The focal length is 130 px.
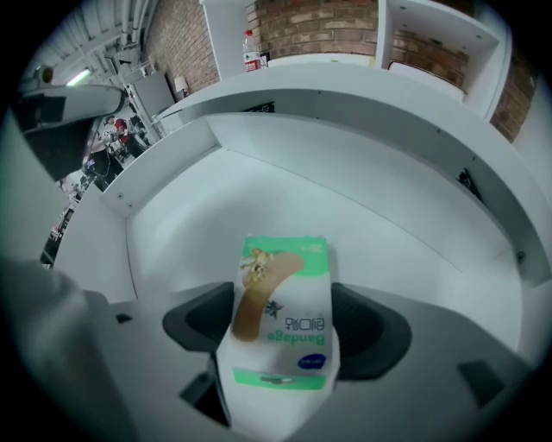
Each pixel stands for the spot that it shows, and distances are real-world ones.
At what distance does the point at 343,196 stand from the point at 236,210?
0.441 ft

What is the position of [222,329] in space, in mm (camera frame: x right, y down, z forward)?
(-36, 70, 64)

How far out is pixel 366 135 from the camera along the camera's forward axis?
0.085m

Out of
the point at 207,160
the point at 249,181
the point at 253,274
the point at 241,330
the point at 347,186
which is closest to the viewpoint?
the point at 241,330

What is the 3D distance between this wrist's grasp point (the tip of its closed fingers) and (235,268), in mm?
37

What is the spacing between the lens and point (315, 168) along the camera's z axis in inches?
5.92

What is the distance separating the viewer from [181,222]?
0.519 feet

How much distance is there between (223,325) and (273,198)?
13.9 centimetres

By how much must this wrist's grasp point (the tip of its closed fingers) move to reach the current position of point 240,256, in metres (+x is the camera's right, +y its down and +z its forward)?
(-0.032, -0.016, 0.016)

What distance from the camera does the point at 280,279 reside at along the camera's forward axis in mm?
86

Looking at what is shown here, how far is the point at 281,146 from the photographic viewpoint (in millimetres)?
159

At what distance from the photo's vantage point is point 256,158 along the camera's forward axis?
8.70 inches

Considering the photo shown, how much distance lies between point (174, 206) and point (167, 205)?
2.2 centimetres

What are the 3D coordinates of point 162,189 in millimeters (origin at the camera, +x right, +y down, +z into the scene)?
(-247, -64, 217)

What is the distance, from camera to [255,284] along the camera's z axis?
0.086 metres

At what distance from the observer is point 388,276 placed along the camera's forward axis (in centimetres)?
9.4

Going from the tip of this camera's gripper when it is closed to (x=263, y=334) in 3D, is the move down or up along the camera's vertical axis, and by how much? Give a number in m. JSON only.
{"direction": "down", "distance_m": 0.017}

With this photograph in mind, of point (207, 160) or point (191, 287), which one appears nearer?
point (191, 287)

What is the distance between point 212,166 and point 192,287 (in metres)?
0.219

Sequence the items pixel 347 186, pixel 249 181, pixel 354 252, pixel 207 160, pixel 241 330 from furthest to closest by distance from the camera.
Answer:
1. pixel 207 160
2. pixel 249 181
3. pixel 347 186
4. pixel 354 252
5. pixel 241 330

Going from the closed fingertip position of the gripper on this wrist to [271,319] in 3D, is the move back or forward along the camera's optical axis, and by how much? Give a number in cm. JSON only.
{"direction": "back", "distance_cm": 3.7}

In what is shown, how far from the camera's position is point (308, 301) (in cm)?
7.5

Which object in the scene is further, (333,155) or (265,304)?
(333,155)

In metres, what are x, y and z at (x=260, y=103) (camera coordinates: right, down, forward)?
(-0.061, -0.366, 0.326)

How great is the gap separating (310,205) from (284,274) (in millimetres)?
89

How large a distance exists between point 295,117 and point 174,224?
0.681 feet
